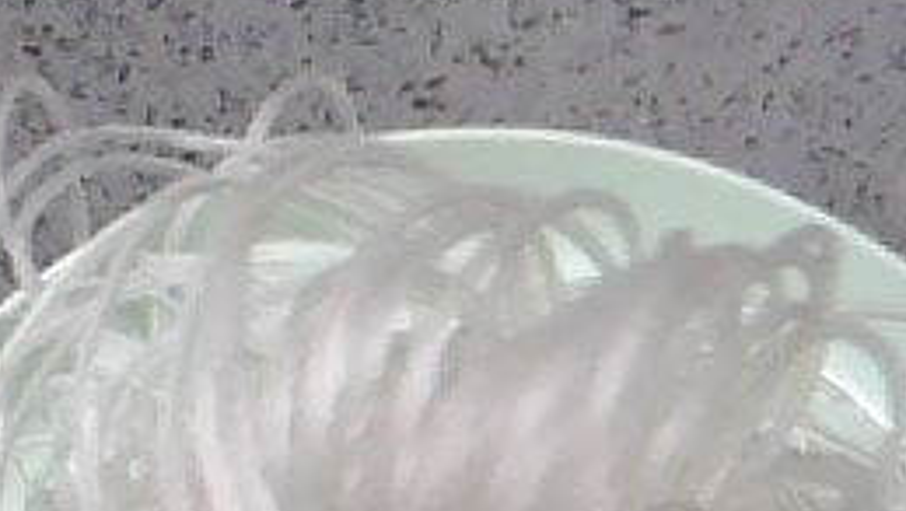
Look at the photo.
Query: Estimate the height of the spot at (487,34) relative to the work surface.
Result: 0.000 metres
